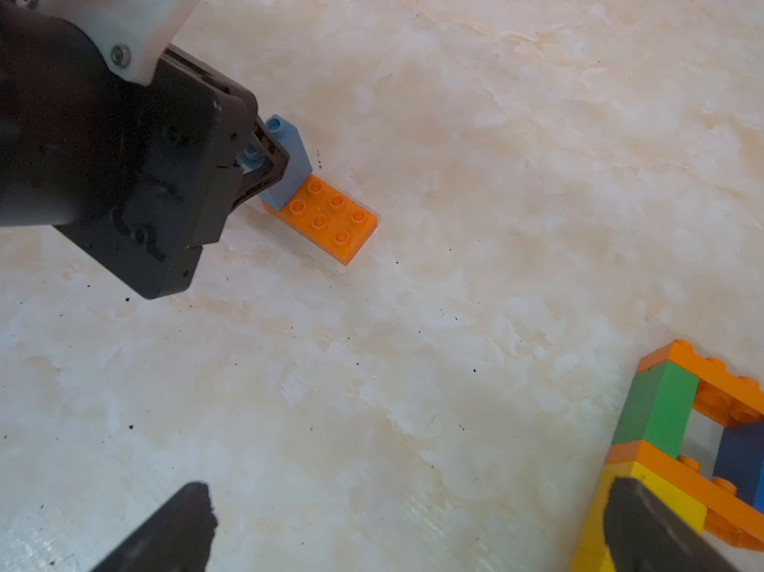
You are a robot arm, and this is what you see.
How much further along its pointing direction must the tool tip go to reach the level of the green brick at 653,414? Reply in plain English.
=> The approach depth from the fingertips to the green brick at 653,414 is about 8.7 cm.
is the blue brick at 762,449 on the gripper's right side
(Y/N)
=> Y
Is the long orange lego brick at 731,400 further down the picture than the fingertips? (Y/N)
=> N.
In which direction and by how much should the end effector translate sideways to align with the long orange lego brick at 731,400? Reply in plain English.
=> The lateral move that lines the hand up with the long orange lego brick at 731,400 is 15.4 cm right.
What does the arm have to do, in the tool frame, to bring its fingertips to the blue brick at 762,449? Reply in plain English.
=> The fingertips will meet the blue brick at 762,449 after a gripper-frame move of 15.8 cm right, 7.1 cm down and 7.8 cm forward.
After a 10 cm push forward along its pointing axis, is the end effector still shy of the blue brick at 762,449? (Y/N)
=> N
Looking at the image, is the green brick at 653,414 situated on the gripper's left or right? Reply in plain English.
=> Measured against the claw, the green brick at 653,414 lies right.
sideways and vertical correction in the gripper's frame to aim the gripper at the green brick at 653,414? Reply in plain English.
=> To center the green brick at 653,414 on the tool axis, the gripper moves 11.1 cm right and 6.0 cm down.
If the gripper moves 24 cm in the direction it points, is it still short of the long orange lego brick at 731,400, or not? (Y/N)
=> N
